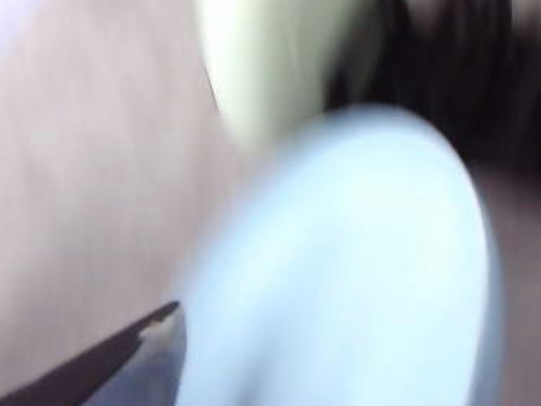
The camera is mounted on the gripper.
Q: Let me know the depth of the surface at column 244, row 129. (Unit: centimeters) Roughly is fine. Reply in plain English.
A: The surface at column 244, row 129 is at a depth of 42cm.
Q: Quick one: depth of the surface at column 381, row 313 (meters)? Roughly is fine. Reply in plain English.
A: The surface at column 381, row 313 sits 0.28m from the camera.
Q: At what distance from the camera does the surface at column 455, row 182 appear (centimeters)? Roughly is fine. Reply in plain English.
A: The surface at column 455, row 182 is at a depth of 28cm.
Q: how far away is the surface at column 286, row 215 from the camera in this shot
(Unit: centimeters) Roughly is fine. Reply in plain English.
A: Seen from the camera, the surface at column 286, row 215 lies at a depth of 34cm.
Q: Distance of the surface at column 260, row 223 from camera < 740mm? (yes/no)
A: yes
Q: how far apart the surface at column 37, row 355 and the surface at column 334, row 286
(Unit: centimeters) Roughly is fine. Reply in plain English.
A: The 3D distance between the surface at column 37, row 355 and the surface at column 334, row 286 comes to 36cm.
